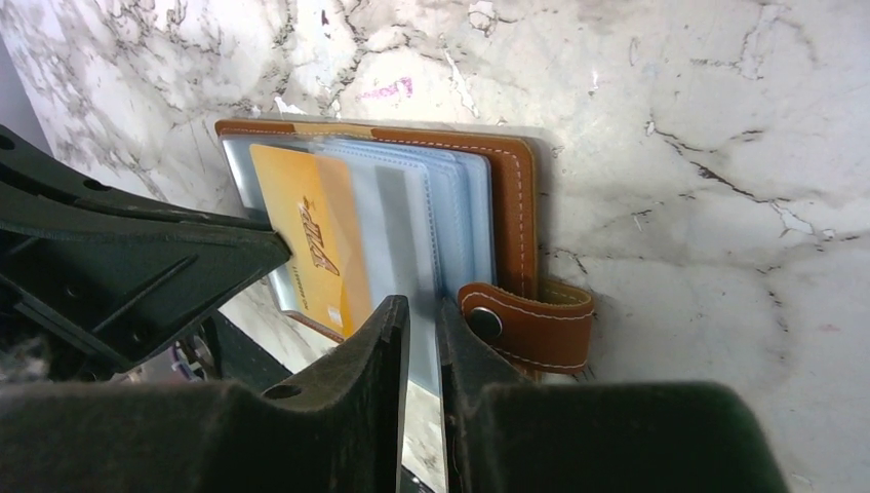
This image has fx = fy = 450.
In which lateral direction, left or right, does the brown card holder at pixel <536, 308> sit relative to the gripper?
right

